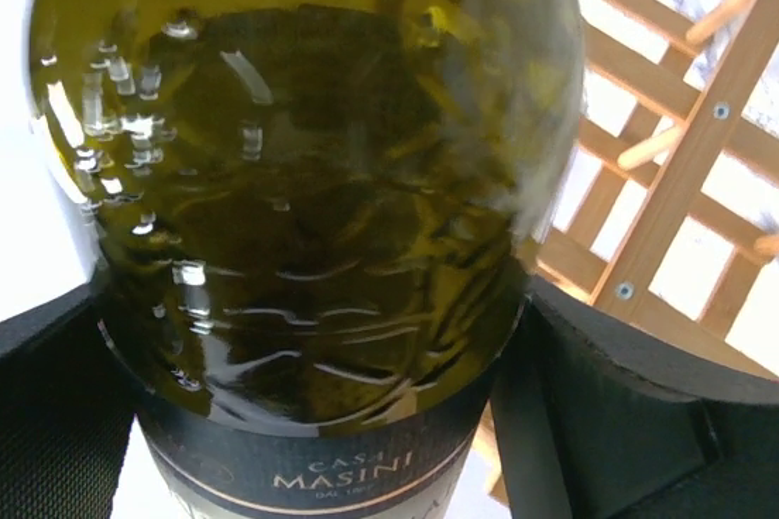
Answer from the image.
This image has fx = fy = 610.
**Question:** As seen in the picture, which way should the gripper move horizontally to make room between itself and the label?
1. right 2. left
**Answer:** 2. left

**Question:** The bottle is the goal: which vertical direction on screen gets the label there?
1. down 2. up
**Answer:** 2. up

